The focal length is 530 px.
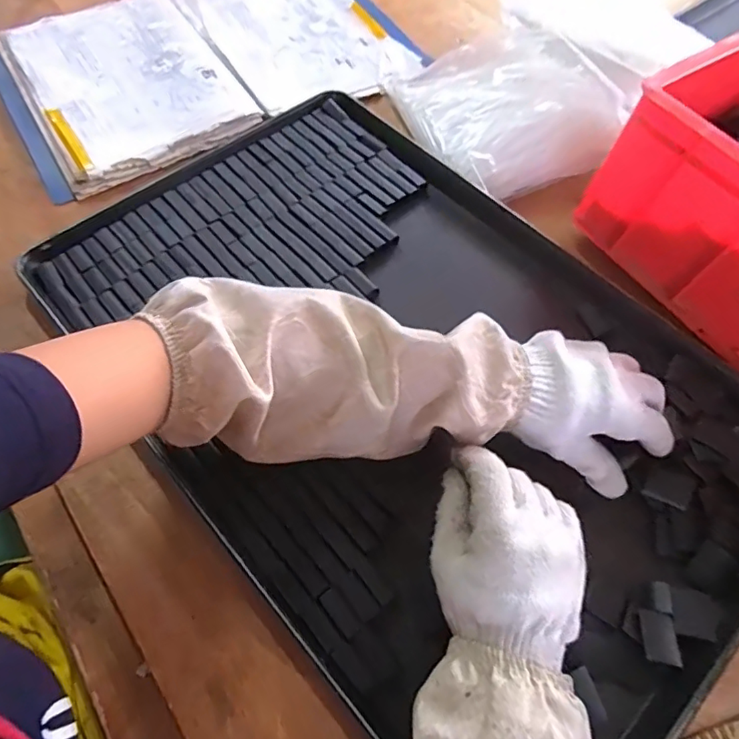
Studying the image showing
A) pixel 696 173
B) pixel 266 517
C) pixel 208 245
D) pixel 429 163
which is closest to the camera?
pixel 266 517

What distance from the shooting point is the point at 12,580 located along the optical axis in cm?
45.7

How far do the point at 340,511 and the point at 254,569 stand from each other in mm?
71

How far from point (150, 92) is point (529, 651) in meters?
0.642

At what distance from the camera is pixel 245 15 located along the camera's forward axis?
2.259 feet

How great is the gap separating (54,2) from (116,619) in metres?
0.788

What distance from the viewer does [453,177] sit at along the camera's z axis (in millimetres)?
548

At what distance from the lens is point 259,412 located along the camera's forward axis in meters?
0.311

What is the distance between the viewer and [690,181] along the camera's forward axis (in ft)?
1.407

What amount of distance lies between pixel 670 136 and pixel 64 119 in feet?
1.907

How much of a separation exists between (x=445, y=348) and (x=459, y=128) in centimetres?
35.1

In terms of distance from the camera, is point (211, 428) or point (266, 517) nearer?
point (211, 428)

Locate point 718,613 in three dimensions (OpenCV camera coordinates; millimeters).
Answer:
(233, 165, 377)

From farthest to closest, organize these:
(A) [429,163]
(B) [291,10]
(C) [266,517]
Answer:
1. (B) [291,10]
2. (A) [429,163]
3. (C) [266,517]

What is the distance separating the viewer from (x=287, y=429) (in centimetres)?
36.4

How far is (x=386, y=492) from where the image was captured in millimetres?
396

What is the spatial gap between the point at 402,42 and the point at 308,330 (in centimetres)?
53.7

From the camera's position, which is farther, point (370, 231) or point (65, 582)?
point (370, 231)

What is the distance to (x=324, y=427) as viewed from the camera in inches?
13.87

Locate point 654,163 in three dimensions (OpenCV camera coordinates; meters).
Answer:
(0.224, -0.165, 0.439)

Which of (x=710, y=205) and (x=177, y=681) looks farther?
(x=710, y=205)

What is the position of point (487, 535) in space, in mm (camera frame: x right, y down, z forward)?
(65, 94, 306)

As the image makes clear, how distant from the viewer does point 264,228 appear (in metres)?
0.503
